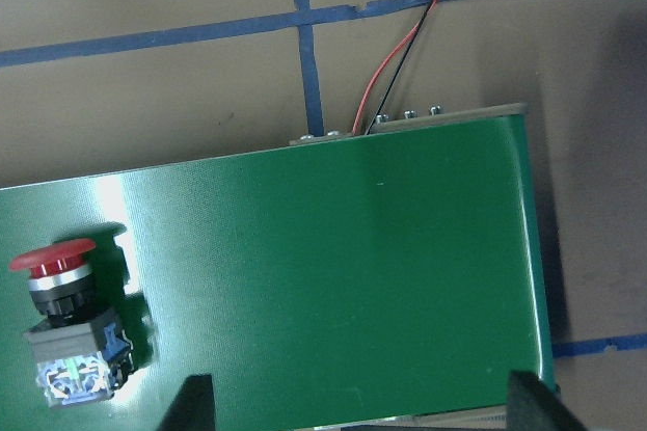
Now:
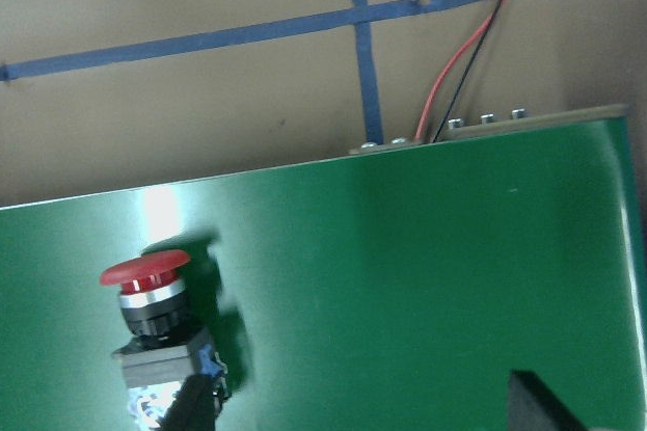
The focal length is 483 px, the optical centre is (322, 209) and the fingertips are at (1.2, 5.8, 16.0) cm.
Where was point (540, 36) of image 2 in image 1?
[462, 42]
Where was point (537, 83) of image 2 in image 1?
[459, 83]
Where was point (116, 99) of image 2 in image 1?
[71, 92]
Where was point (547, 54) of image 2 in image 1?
[468, 57]
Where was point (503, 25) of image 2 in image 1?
[430, 30]
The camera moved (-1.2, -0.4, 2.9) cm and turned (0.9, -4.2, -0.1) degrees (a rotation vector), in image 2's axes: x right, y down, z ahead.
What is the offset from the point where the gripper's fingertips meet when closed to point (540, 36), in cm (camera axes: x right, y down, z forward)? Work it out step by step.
Same point in image 1: (462, 42)
Lens distortion: small
Corrected for the turn = (462, 42) rotated by (-0.9, 4.2, 0.1) degrees = (501, 47)
Parallax in x = 501 - 540 = -39 px
Pixels from centre = 501 - 322 = 179 px
Depth = (focal length · move right - pixels from centre · move ahead) / parallax = (483 · (-1.2) - 179 · 2.9) / (-39) = (-579.6 - 519.1) / (-39) = -1098.7 / (-39) = 28.2 cm
Right of the camera = (x - centre x) · depth / focal length = (540 - 322) · 28.2 / 483 = 12.7 cm
Down from the camera = (y - centre y) · depth / focal length = (36 - 209) · 28.2 / 483 = -10.1 cm
Offset = (right, down, depth) - fingertips = (12.7, -10.1, 28.2) - (1.2, 5.8, 16.0) = (11.5, -15.9, 12.2) cm
Would closing now pinch that exact spot? no
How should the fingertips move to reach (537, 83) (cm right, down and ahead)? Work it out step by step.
Same point in image 1: (459, 83)
Lens distortion: small
Corrected for the turn = (459, 83) rotated by (-0.9, 4.2, 0.1) degrees = (498, 88)
Parallax in x = 498 - 537 = -39 px
Pixels from centre = 498 - 322 = 176 px
Depth = (focal length · move right - pixels from centre · move ahead) / parallax = (483 · (-1.2) - 176 · 2.9) / (-39) = (-579.6 - 510.4) / (-39) = -1090 / (-39) = 27.9 cm
Right of the camera = (x - centre x) · depth / focal length = (537 - 322) · 27.9 / 483 = 12.4 cm
Down from the camera = (y - centre y) · depth / focal length = (83 - 209) · 27.9 / 483 = -7.3 cm
Offset = (right, down, depth) - fingertips = (12.4, -7.3, 27.9) - (1.2, 5.8, 16.0) = (11.2, -13.1, 11.9) cm
Would closing now pinch that exact spot? no
